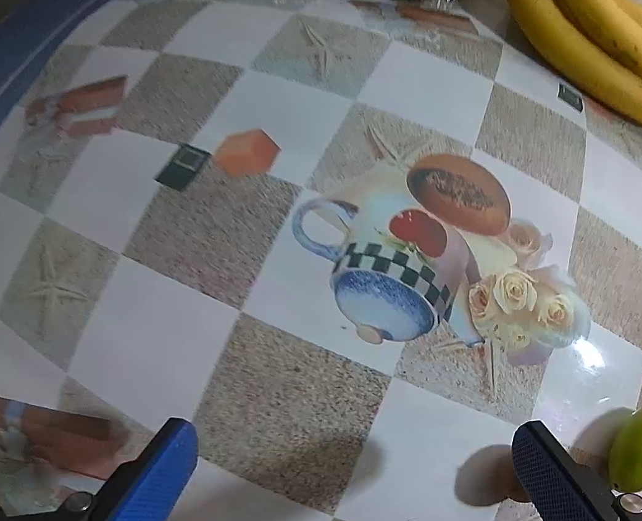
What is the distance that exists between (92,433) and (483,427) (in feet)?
0.562

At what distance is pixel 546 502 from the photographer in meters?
0.071

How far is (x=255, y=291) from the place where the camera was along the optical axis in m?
0.156

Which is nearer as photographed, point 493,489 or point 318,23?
point 493,489

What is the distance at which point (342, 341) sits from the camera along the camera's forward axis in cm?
14.9

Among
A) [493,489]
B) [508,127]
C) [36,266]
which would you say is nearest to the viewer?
[493,489]

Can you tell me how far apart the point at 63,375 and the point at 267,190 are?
5.13 inches

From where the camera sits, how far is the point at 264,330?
0.494 feet

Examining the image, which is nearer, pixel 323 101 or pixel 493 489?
pixel 493 489

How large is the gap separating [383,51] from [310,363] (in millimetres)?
185

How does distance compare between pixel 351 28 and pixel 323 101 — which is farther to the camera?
pixel 351 28

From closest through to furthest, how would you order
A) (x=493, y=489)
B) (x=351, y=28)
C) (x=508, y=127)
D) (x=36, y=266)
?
(x=493, y=489)
(x=36, y=266)
(x=508, y=127)
(x=351, y=28)

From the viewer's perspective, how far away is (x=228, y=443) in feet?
0.441

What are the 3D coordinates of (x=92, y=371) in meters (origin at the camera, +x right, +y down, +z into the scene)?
(-0.104, 0.046, 0.143)

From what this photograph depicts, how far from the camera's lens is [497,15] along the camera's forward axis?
240 mm

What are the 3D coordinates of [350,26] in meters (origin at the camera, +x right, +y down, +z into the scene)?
(0.016, -0.155, 0.214)

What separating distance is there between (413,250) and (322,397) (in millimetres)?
74

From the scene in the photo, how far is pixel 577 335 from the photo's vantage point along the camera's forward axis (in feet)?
0.488

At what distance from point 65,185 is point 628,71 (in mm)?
372

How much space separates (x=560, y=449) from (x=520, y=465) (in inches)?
0.70

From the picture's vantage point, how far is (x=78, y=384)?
0.141m

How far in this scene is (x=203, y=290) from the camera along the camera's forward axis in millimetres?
157

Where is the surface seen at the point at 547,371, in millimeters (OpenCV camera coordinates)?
(102, 48, 144)
